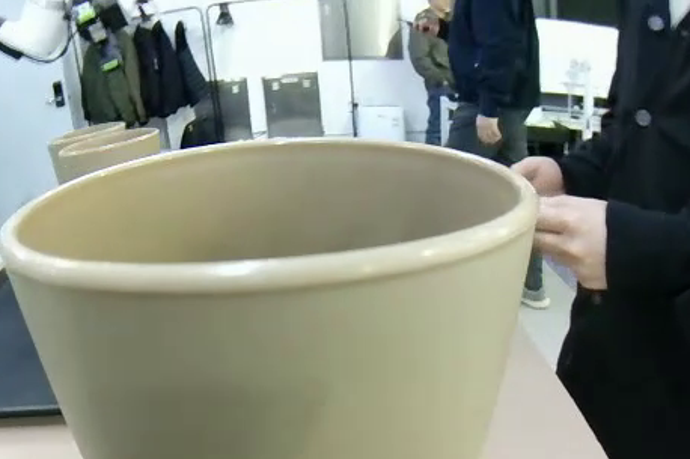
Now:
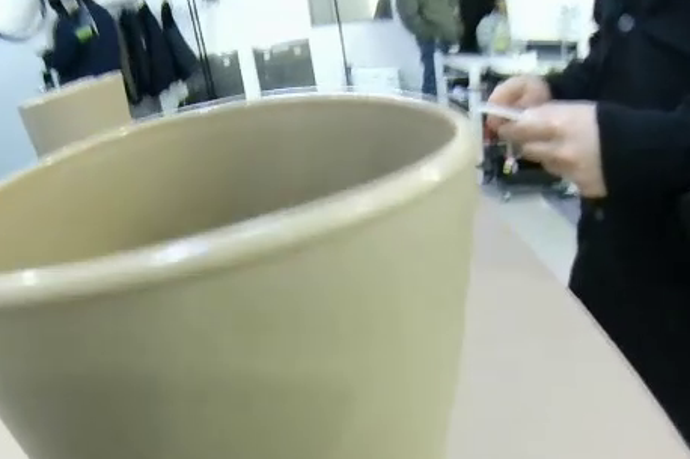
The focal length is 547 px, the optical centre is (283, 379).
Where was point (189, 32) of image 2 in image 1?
[201, 55]
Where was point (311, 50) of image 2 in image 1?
[319, 84]
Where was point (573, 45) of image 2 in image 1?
[579, 98]
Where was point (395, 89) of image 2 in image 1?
[400, 130]
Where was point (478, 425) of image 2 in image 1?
out of view
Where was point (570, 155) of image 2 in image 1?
[577, 251]
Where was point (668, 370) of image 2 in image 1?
[648, 450]
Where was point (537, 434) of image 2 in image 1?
out of view
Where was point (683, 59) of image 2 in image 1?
out of view
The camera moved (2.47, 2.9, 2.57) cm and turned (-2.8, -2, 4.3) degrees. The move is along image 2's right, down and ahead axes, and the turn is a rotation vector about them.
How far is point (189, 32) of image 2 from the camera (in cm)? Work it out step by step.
In image 1: (201, 55)
Lens distortion: too large to triangulate
Estimated depth: about 334.5 cm
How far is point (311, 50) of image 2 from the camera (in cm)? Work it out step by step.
In image 1: (319, 84)
Lens distortion: too large to triangulate
Estimated depth: about 357.5 cm
